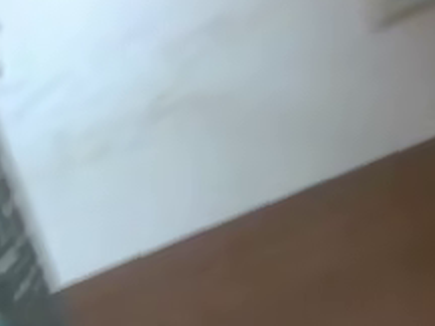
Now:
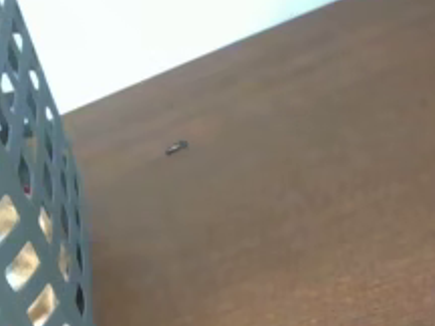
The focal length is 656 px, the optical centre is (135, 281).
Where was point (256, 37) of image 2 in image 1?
[225, 225]
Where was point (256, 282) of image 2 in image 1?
out of view
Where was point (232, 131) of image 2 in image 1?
[209, 318]
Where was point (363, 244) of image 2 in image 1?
out of view
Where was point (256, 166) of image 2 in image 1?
out of view
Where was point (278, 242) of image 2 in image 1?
out of view
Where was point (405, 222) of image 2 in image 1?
out of view
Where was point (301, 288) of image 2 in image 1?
out of view
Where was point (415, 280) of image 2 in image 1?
out of view
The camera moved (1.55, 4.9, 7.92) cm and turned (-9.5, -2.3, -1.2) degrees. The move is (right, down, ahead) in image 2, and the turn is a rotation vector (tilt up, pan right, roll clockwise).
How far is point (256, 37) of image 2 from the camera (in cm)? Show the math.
Same point in image 1: (225, 225)
Lens distortion: small
With the camera's turn undone = (225, 225) rotated by (9.5, 2.3, 1.2) degrees = (257, 114)
Disparity in y = 114 - 37 = 77 px
Pixels from centre = 114 - 281 = -167 px
Depth = (focal length · move down - pixels from centre · move ahead) / disparity = (656 · 4.9 - (-167) · 7.92) / 77 = (3214.4 - (-1322.64)) / 77 = 4537.04 / 77 = 58.9 cm
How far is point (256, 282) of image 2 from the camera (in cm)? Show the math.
Same point in image 1: out of view, so can't triangulate
Depth by eye ≈ 35.0 cm
